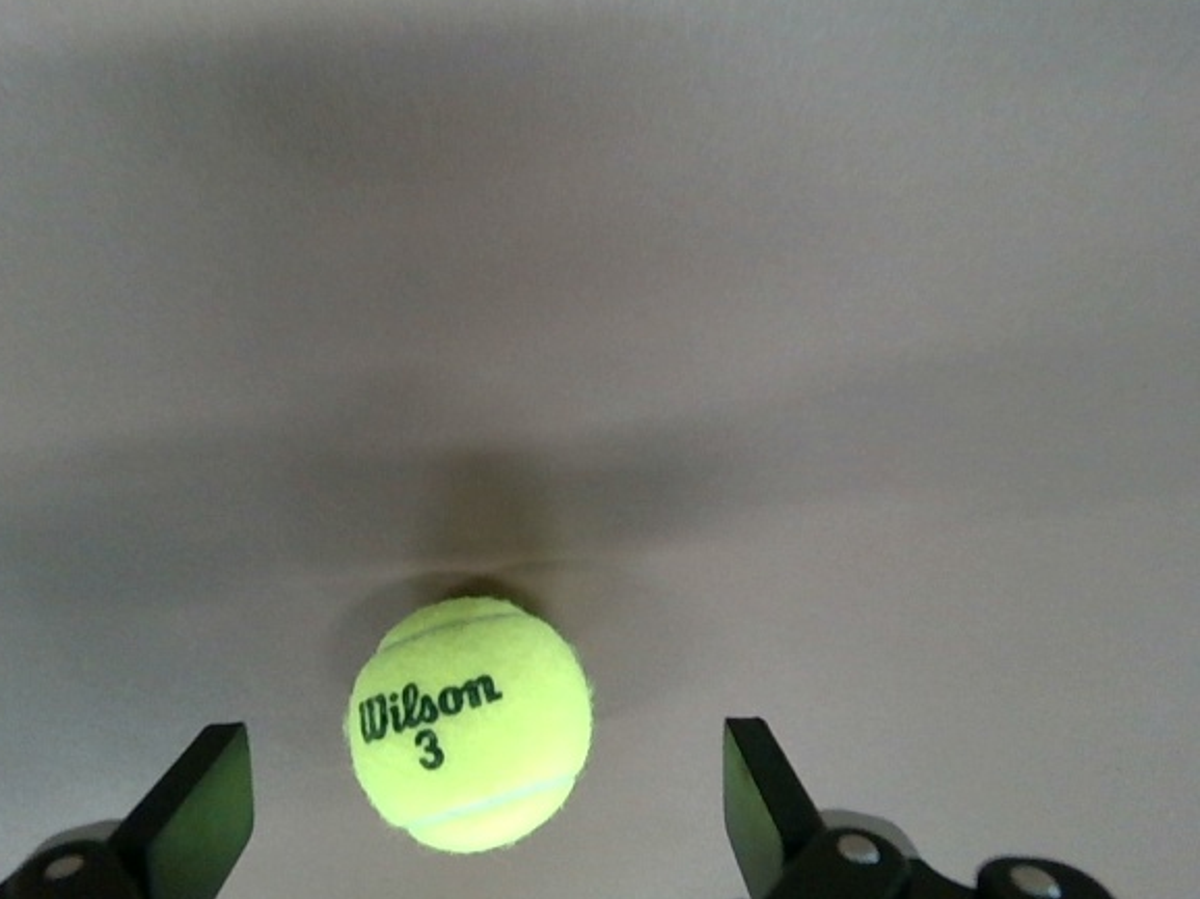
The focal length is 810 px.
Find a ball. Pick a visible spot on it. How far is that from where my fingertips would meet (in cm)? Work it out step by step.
Where the fingertips would meet: at (488, 733), depth ≈ 16.4 cm
Ball: at (468, 717), depth ≈ 20.6 cm
Ahead = object depth - fingertip depth = 20.6 - 16.4 = 4.2 cm
Right of the fingertips ≈ -0.8 cm
Down from the fingertips ≈ 1.1 cm
Total distance = √(ahead² + right² + down²) = √(4.2² + (-0.8)² + 1.1²) = 4.4 cm
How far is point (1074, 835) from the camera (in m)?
0.317
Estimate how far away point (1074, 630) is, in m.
0.263
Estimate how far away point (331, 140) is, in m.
0.183
